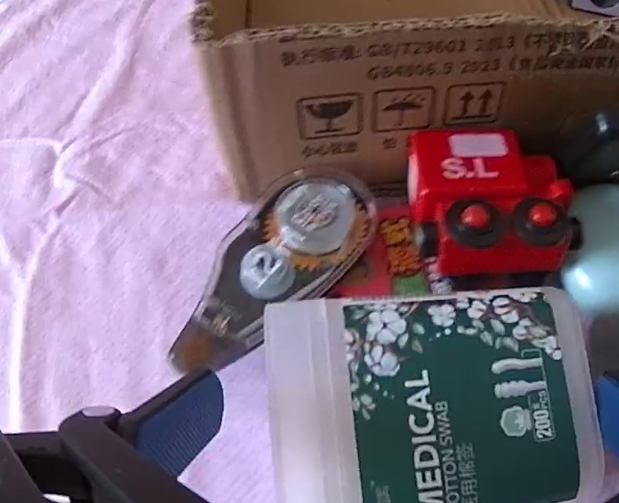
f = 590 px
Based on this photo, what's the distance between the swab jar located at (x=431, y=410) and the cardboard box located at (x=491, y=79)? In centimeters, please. The cardboard box located at (x=491, y=79) lies at a distance from the swab jar located at (x=431, y=410) of about 11.4 centimeters.
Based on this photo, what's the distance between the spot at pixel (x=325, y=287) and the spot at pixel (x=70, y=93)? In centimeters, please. The spot at pixel (x=70, y=93) lies at a distance from the spot at pixel (x=325, y=287) of about 17.6 centimeters.
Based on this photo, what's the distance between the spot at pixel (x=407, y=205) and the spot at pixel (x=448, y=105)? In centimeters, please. The spot at pixel (x=448, y=105) lies at a distance from the spot at pixel (x=407, y=205) of about 4.1 centimeters.
